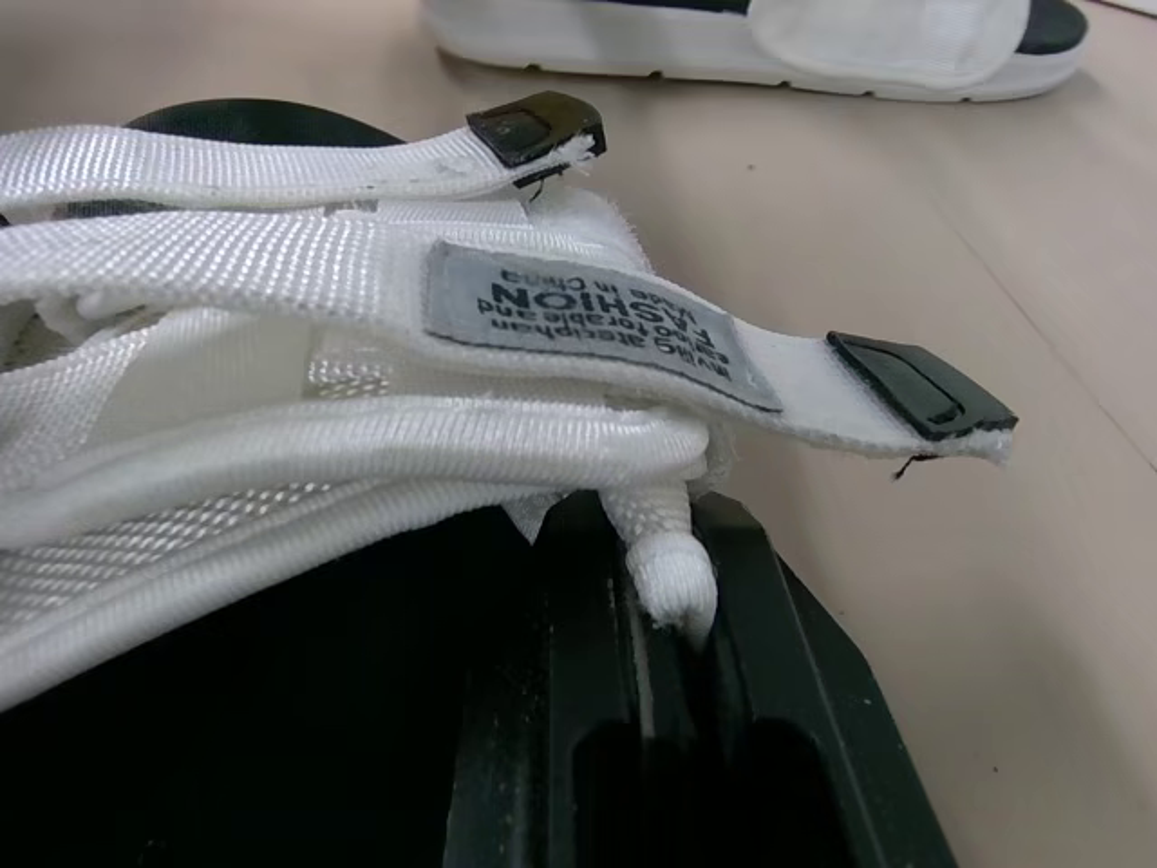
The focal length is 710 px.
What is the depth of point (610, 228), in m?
0.116
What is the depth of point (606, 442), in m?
0.067
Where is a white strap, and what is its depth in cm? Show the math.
Pixel: (930, 44)
Endpoints: (760, 45), (1018, 45)
Size in the image = 1018 - 760 = 258 px
True size ~ 9.3 cm
Depth = focal length * true size / size in the image = 710 * 9.3 / 258 = 25.6 cm
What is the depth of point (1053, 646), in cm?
11.9
